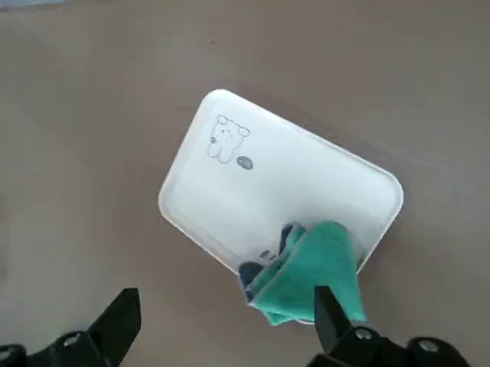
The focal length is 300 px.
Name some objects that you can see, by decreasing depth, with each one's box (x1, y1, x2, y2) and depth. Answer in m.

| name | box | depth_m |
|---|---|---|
| white rectangular tray | [158, 89, 403, 272] | 0.429 |
| green cloth | [246, 221, 365, 325] | 0.345 |

